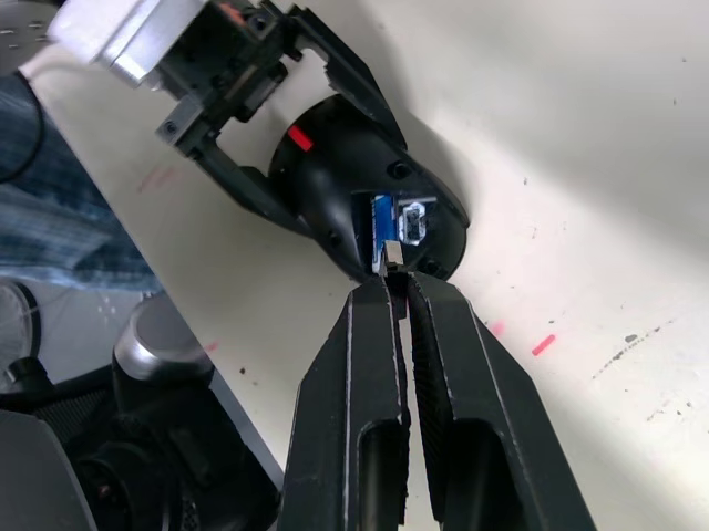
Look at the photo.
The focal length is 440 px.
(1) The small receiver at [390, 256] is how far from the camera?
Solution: 11.1 centimeters
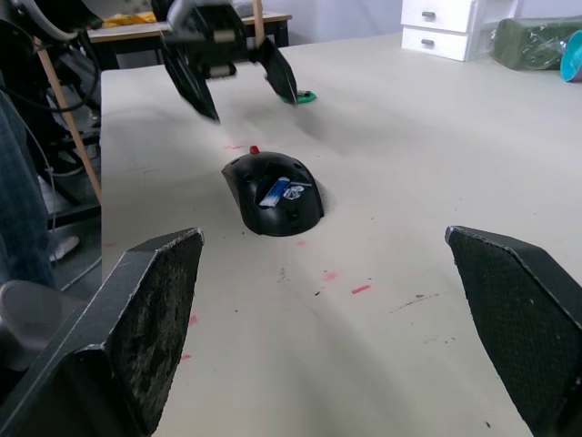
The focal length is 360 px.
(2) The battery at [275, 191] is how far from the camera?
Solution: 25.1 centimeters
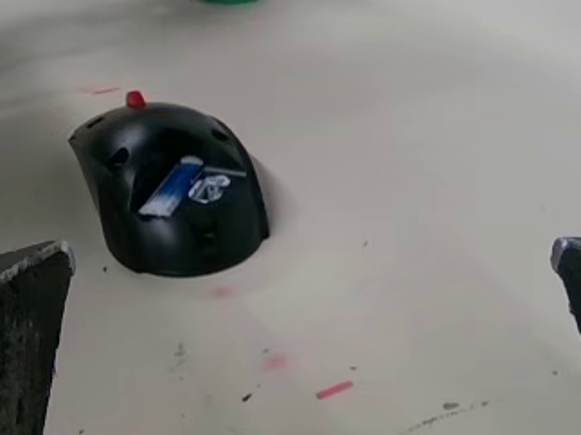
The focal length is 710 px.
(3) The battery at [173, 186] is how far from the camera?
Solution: 24.5 centimeters
